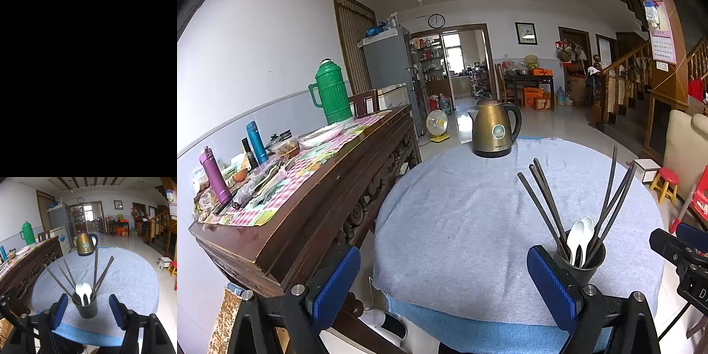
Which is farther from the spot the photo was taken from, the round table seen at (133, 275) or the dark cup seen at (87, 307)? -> Of the pair the round table seen at (133, 275) and the dark cup seen at (87, 307), the one farther out is the round table.
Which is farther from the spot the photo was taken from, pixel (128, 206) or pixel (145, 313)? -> Of the pair pixel (128, 206) and pixel (145, 313), the one farther out is pixel (128, 206).
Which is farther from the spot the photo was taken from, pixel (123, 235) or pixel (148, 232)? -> Of the pair pixel (123, 235) and pixel (148, 232), the one farther out is pixel (123, 235).
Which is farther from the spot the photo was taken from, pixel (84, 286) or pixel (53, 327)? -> Of the pair pixel (84, 286) and pixel (53, 327), the one farther out is pixel (84, 286).
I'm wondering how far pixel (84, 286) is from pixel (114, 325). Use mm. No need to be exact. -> The distance separating pixel (114, 325) and pixel (84, 286) is roughly 174 mm.
